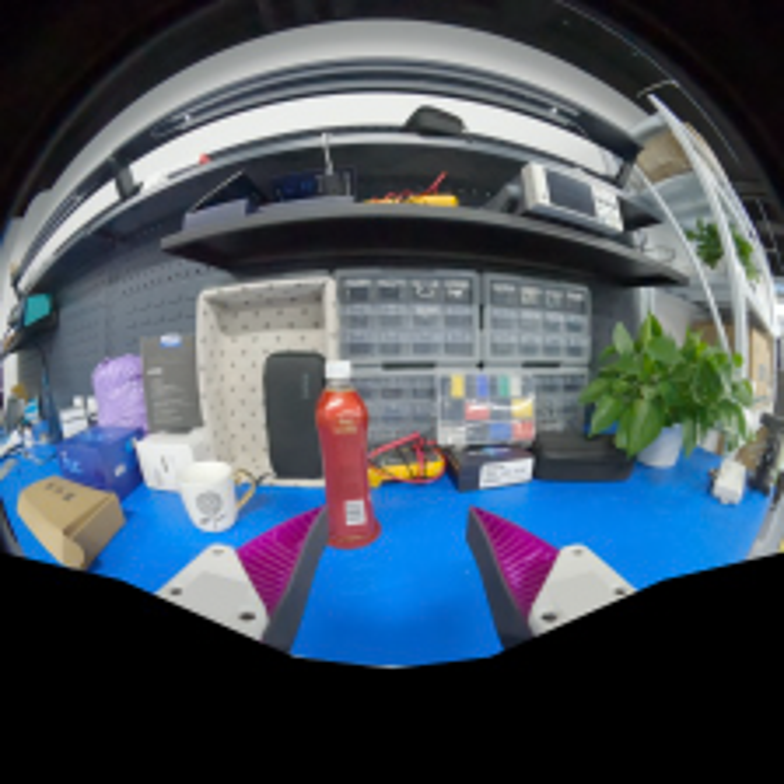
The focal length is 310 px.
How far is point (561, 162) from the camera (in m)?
0.664
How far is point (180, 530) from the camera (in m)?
0.326
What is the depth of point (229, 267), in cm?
63.0
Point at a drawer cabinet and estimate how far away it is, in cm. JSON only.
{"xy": [474, 344], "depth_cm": 58.7}
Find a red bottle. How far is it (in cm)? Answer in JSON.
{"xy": [344, 467], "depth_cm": 33.3}
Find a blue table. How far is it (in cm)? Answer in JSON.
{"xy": [404, 579], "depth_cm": 28.8}
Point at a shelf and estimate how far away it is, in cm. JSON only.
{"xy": [386, 229], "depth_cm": 47.8}
